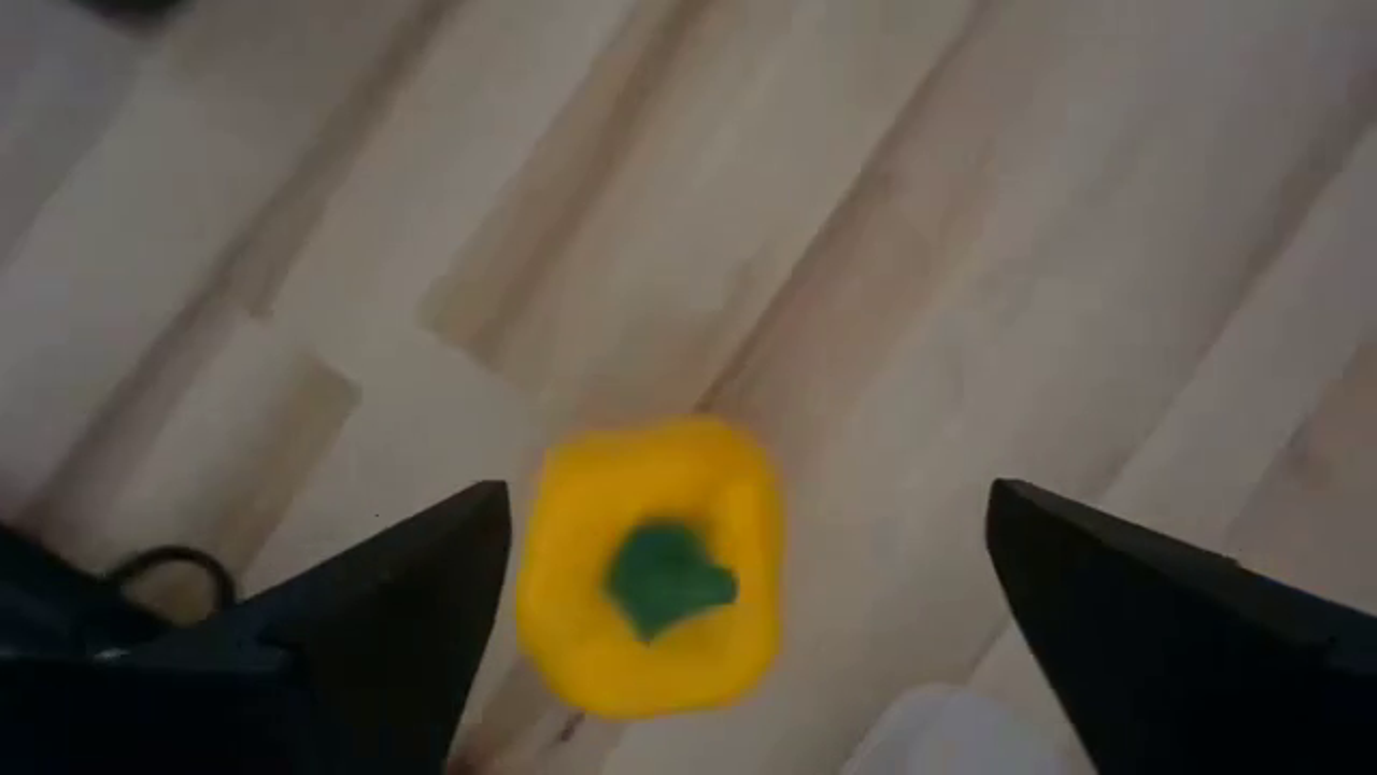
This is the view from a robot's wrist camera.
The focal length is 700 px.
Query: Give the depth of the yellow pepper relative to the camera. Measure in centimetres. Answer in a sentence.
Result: The yellow pepper lies at roughly 16.7 cm from the camera.
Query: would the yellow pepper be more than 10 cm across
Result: no
